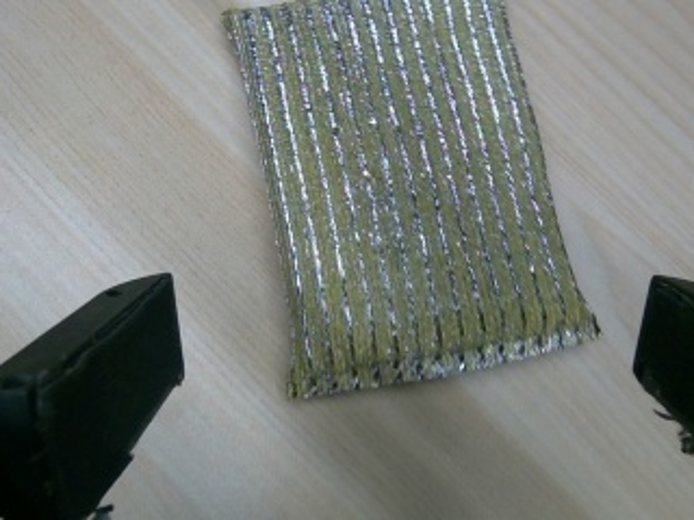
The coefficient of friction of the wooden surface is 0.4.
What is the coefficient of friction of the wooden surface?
The coefficient of friction of the wooden surface is 0.4.

Is the spot at (599, 399) at less than 60 mm from the camera? (Y/N)
N

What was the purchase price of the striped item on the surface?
The photo cannot show that.

Find out if the spot at (495, 482) is farther than 300 mm from the camera
(Y/N)
N

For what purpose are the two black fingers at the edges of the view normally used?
They are normally used for grasping and holding objects.

depth of the pale wood tabletop @ (46, 139)
I need it in millimeters.
I'd estimate 154 mm.

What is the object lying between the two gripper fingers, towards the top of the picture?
It appears to be a rectangular scouring pad with shiny silver stripes.

